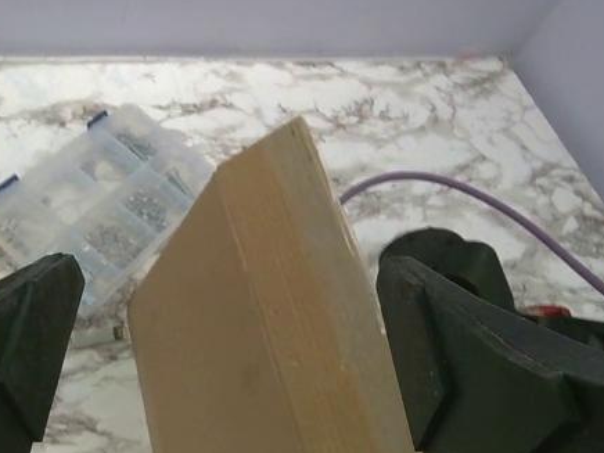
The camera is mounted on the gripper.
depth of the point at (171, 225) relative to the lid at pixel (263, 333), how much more 24.0 cm
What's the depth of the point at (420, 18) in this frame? 79.0 cm
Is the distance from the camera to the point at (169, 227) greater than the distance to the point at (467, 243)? yes
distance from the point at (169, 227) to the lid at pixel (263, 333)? 26.7 cm
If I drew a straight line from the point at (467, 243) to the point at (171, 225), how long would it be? 28.2 cm
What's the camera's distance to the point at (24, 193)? 47.5 cm
